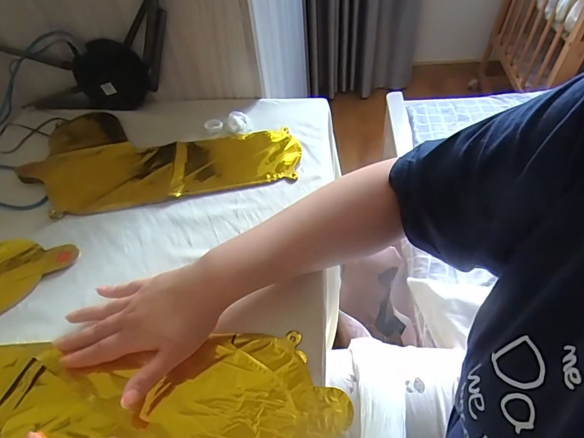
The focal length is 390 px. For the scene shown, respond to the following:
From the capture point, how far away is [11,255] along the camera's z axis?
0.484m

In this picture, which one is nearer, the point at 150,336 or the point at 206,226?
the point at 150,336

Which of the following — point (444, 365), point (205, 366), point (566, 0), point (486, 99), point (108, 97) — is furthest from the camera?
point (566, 0)

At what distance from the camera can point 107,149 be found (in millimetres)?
600

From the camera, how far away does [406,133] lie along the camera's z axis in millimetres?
1117

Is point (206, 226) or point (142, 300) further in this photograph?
point (206, 226)

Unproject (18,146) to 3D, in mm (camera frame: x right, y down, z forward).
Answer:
(-457, -122, 647)

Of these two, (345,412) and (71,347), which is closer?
(345,412)

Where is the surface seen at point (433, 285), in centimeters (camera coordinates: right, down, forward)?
(26.6, 12.6, 72.9)

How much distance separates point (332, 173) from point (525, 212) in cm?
31.5

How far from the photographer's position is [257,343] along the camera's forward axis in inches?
15.06

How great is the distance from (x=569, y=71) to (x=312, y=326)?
4.690 ft

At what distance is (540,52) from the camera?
60.81 inches

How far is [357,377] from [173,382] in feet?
0.994

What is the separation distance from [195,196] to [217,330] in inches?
8.29

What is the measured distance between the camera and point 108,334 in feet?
1.234

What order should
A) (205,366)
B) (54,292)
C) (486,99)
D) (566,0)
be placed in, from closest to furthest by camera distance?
(205,366) < (54,292) < (486,99) < (566,0)

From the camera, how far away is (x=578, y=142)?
0.220 metres

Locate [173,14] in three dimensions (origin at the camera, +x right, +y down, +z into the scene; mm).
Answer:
(-178, -308, 583)

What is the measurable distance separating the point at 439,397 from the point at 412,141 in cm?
74.6

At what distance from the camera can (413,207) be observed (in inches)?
14.44

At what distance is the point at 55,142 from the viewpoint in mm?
641

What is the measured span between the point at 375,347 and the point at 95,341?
422 mm
